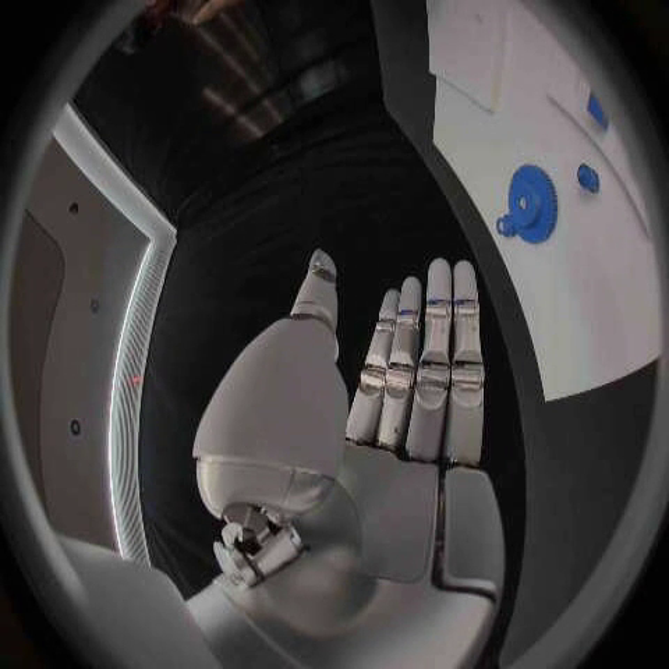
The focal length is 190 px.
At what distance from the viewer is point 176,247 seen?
1162mm

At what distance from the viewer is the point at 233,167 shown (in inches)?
37.81

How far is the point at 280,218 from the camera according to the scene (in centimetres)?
80.0

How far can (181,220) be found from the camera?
1163mm

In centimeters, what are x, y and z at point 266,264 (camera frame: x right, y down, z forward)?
(-30.2, -24.4, 76.3)

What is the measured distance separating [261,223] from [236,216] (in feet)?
0.815

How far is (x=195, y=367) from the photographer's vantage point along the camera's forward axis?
78.8 centimetres

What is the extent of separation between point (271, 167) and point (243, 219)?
312 mm

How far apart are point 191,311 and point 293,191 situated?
756 mm

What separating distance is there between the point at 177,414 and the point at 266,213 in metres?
0.959

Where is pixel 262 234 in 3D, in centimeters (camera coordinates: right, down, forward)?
(-35.3, -37.9, 81.5)

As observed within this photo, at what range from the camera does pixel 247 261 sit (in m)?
0.809

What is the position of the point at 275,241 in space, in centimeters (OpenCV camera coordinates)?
(-27.4, -32.9, 77.6)

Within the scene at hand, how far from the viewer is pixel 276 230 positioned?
2.588 feet

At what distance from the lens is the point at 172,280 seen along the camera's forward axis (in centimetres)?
106.7

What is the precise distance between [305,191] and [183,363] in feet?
3.105

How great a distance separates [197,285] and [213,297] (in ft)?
0.729

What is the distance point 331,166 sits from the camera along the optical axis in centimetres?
77.9
